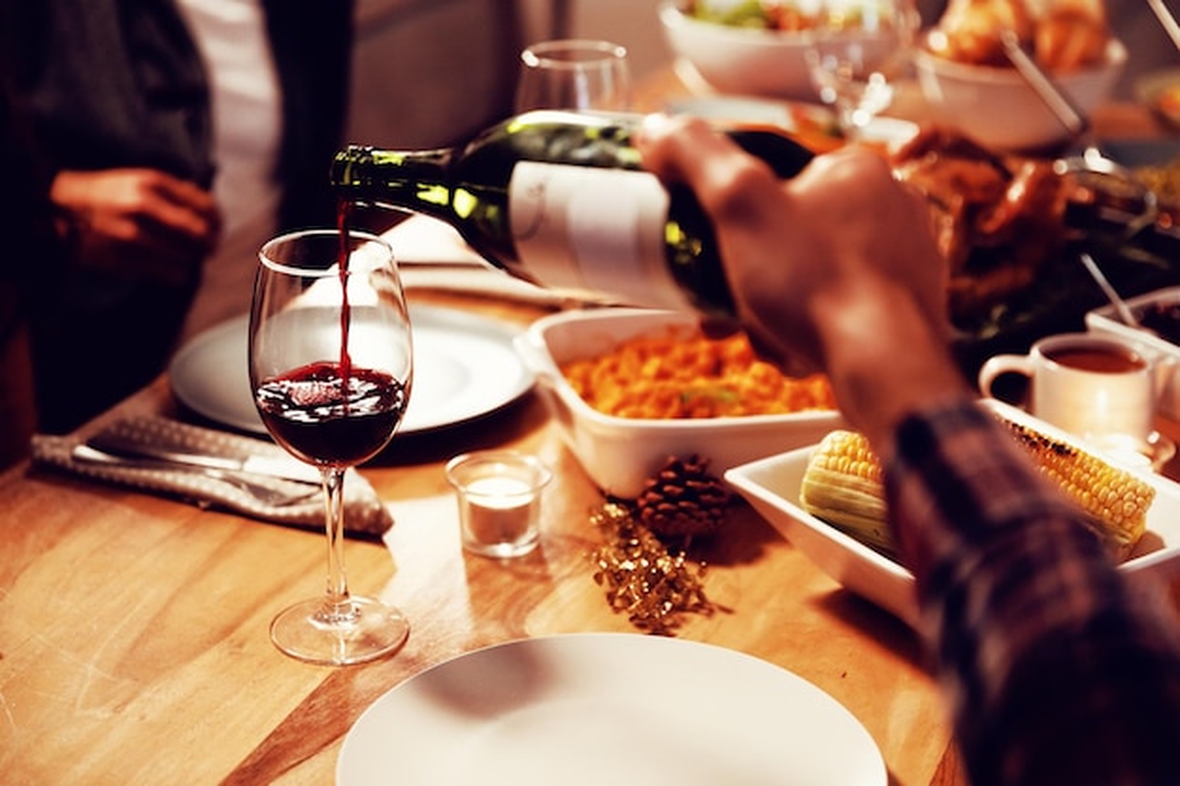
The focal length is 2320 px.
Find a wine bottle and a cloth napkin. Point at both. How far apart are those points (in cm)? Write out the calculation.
Wine bottle: at (566, 206), depth ~ 114.3 cm
Cloth napkin: at (217, 489), depth ~ 150.5 cm
Offset across the image ~ 27.7 cm
Depth offset = 150.5 - 114.3 = 36.2 cm
Straight-line distance = sqrt(offset across the image**2 + depth offset**2) = sqrt(27.7**2 + 36.2**2) = 45.6 cm
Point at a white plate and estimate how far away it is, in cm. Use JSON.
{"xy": [440, 370], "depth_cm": 171.3}
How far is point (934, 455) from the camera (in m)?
0.989
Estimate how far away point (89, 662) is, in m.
1.331
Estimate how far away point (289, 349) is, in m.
1.329
